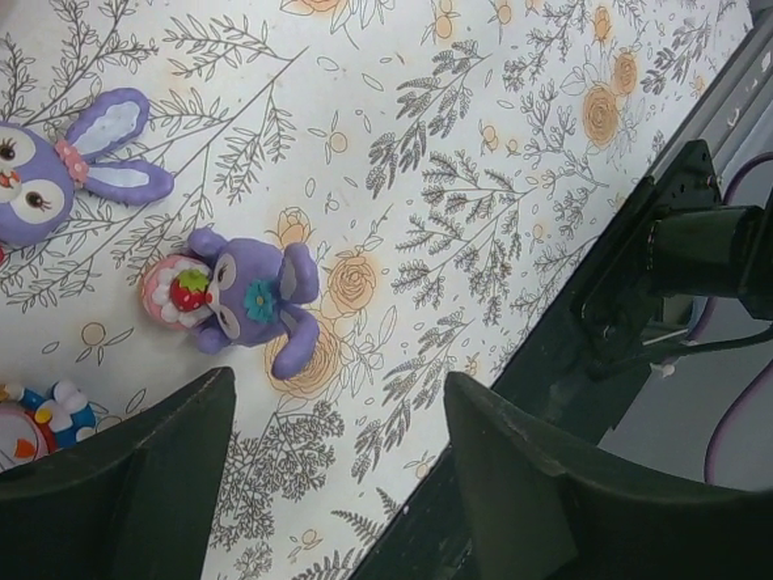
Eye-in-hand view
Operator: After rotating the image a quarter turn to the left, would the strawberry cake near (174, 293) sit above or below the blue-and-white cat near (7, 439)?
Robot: above
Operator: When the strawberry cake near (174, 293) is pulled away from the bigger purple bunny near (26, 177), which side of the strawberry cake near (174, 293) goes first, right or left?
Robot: right
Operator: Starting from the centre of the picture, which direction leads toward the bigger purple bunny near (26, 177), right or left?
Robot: left
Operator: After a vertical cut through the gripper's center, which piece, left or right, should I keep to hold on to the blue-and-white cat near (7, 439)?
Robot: left
